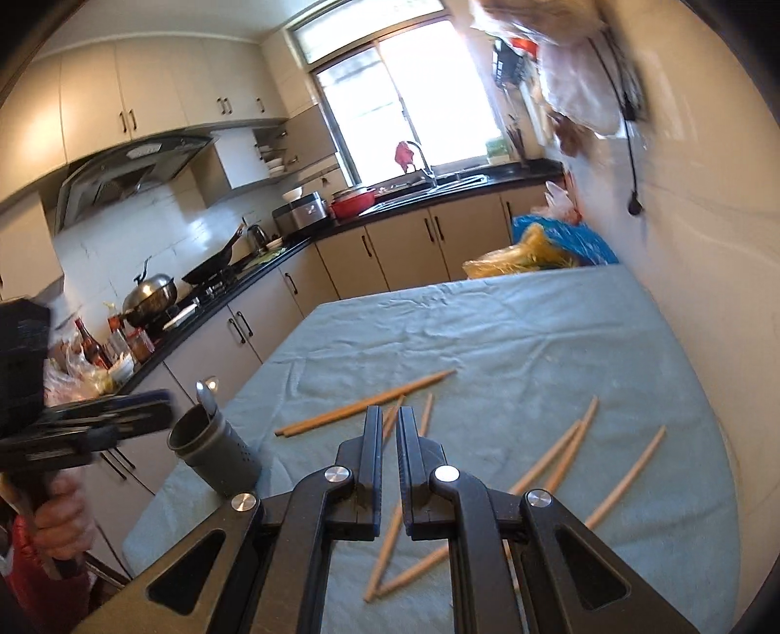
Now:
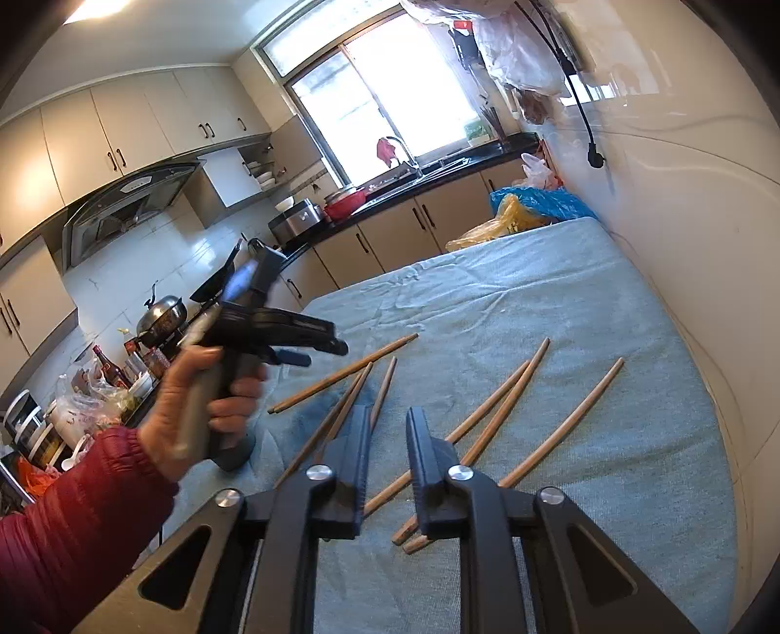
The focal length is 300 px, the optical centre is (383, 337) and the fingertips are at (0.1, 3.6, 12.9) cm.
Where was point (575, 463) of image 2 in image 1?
[626, 527]
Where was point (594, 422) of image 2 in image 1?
[641, 487]
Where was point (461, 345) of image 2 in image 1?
[508, 392]
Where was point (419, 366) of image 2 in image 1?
[462, 410]
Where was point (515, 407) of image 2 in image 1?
[571, 469]
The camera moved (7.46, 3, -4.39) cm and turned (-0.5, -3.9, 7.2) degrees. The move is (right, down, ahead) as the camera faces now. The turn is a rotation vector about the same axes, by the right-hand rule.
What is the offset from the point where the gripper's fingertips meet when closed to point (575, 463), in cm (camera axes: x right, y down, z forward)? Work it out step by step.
Match in image 1: (626, 527)
Lens distortion: too large to triangulate
Depth: about 16.6 cm
Right of the camera: about 13.6 cm
Down from the camera: about 8.9 cm
From the fingertips = (right, down, depth) - fingertips = (13.6, 8.9, 16.6) - (0.1, 3.6, 12.9) = (13.5, 5.3, 3.7) cm
Between the fingers? no
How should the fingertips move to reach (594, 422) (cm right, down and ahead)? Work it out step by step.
Match in image 1: (641, 487)
Lens distortion: too large to triangulate
Depth: about 18.2 cm
Right of the camera: about 16.2 cm
Down from the camera: about 6.5 cm
From the fingertips = (right, down, depth) - fingertips = (16.2, 6.5, 18.2) - (0.1, 3.6, 12.9) = (16.1, 2.9, 5.3) cm
Between the fingers? no
